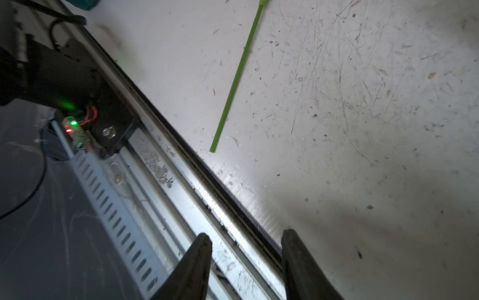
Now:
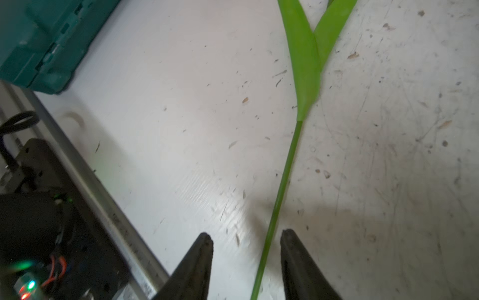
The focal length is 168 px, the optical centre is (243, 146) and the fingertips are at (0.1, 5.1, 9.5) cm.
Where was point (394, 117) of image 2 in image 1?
[324, 2]
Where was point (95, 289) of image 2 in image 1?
[116, 125]
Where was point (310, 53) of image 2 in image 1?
out of view
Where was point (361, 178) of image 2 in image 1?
[298, 43]
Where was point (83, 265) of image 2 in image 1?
[109, 112]
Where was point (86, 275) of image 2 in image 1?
[111, 118]
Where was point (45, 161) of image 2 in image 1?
[82, 52]
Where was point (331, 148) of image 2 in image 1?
[282, 26]
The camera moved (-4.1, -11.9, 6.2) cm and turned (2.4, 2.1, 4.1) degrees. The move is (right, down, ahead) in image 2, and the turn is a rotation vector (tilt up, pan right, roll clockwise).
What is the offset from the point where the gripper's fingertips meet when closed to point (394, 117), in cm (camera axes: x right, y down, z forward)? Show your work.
Same point in image 1: (324, 2)
Lens distortion: small, but non-square pixels can throw off triangulation
Estimated depth ≈ 12.2 cm
Right of the camera = (x - centre x) · depth / focal length = (394 - 243) · 12.2 / 168 = 11.0 cm
Down from the camera = (y - centre y) · depth / focal length = (117 - 146) · 12.2 / 168 = -2.1 cm
From the fingertips = (right, down, depth) - fingertips = (11.0, -2.1, 12.2) - (0.1, 5.1, 9.5) = (10.9, -7.2, 2.7) cm
Between the fingers? no
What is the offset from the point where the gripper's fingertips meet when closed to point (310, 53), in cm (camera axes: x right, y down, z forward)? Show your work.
Same point in image 1: out of view, so can't triangulate
Estimated depth ≈ 13.3 cm
Right of the camera ≈ 5.3 cm
Down from the camera ≈ -6.9 cm
From the fingertips = (right, down, depth) - fingertips = (5.3, -6.9, 13.3) - (0.1, 5.1, 9.5) = (5.2, -12.0, 3.8) cm
Between the fingers? no
